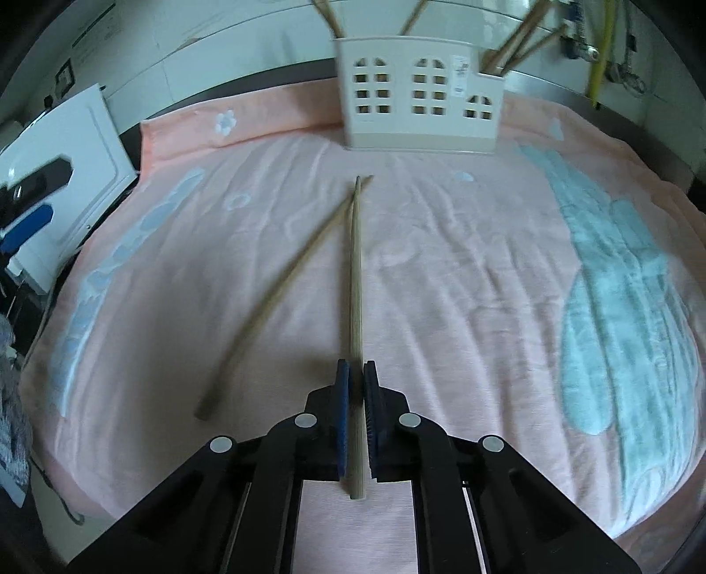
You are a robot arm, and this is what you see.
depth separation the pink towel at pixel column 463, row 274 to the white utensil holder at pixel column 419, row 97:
6.5 centimeters
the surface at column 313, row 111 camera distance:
33.0 centimeters
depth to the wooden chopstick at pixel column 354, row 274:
17.0 centimeters
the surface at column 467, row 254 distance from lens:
17.2 centimeters
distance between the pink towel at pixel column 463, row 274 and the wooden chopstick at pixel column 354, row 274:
7.0 centimeters
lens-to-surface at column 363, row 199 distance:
22.1 centimeters
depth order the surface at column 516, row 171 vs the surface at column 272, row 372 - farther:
the surface at column 516, row 171
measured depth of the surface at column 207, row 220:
23.1 centimeters
